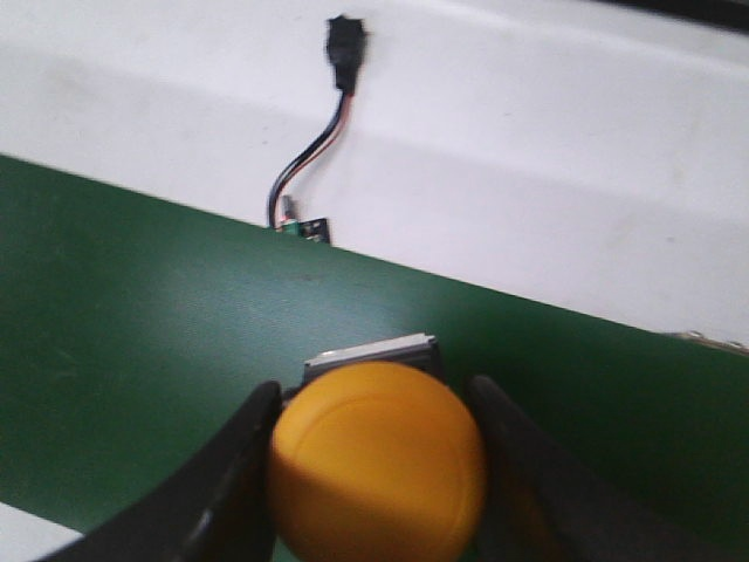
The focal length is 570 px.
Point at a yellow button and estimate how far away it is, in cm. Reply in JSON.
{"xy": [378, 465], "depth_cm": 8.5}
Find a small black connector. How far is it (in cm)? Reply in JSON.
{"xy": [346, 35], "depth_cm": 32.0}
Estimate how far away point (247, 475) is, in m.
0.084
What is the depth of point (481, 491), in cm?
9.0
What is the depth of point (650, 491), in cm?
22.1
